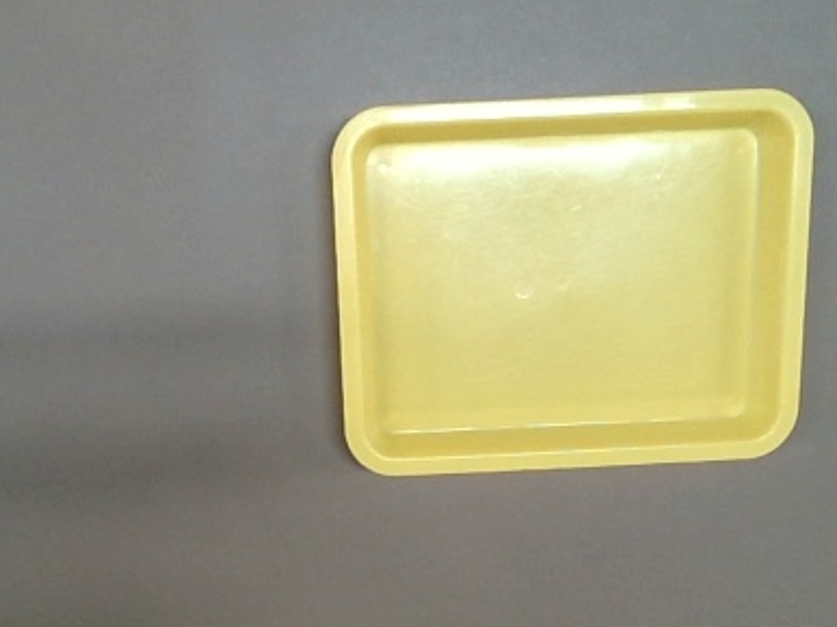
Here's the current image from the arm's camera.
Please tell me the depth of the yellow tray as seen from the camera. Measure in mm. 620 mm
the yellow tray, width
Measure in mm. 333 mm
